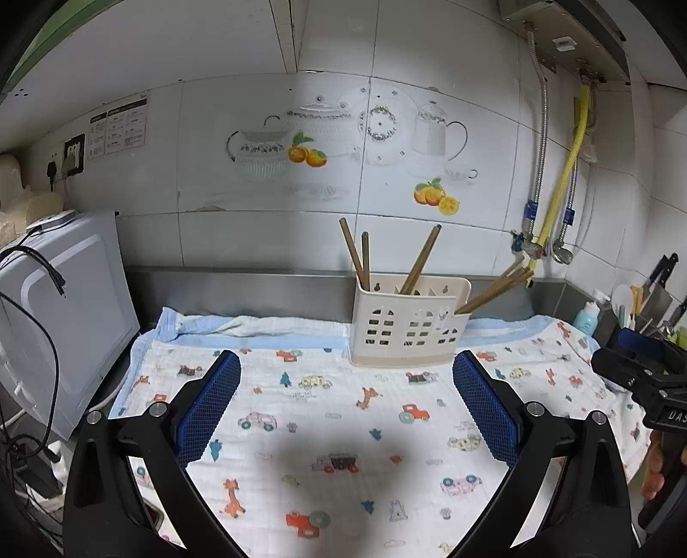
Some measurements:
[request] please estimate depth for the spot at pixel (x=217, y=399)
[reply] about 3.3 inches
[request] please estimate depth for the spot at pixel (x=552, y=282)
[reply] about 22.5 inches
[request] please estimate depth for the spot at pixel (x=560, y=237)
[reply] about 19.5 inches
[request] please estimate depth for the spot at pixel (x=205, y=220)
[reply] about 16.6 inches
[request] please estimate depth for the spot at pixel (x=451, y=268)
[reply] about 20.9 inches
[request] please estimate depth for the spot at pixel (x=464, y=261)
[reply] about 20.8 inches
